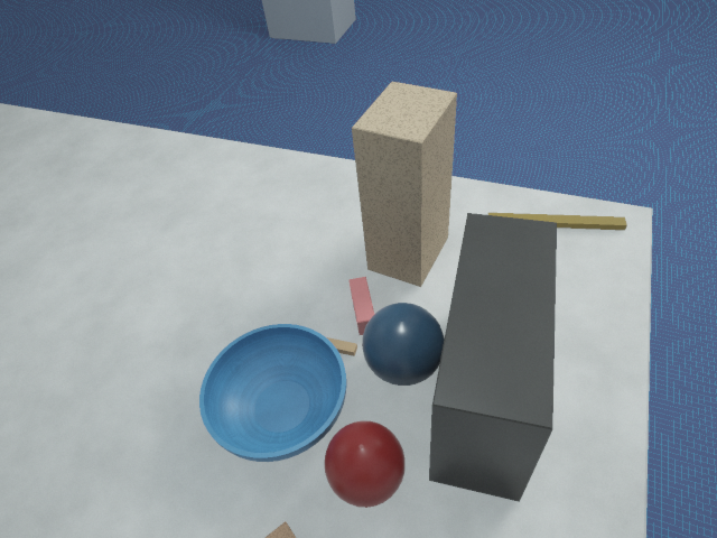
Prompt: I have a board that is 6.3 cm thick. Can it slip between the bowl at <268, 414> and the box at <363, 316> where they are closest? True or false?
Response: False.

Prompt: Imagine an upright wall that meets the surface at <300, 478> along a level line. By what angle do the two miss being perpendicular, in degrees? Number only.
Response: 0

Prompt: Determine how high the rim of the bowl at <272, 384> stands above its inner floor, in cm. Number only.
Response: 3.6

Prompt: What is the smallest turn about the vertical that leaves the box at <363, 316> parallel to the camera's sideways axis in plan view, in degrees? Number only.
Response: 81

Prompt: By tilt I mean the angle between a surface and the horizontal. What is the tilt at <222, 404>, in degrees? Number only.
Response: 47

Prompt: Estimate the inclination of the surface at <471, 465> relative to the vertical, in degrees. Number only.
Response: 0

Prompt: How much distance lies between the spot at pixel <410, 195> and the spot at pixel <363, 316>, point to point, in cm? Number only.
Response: 11.5

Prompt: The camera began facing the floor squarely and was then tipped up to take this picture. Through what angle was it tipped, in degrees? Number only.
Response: 42

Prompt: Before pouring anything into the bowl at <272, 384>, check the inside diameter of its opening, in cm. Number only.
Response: 10.7

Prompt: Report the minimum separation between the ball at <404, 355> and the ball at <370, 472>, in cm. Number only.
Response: 3.8

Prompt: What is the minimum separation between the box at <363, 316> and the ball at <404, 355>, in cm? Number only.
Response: 1.0

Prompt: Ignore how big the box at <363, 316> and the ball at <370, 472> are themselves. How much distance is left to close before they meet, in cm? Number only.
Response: 9.8

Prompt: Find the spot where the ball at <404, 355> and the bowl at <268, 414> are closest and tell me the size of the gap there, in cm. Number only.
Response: 1.8

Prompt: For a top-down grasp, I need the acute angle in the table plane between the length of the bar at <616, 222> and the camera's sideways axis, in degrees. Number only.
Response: 8

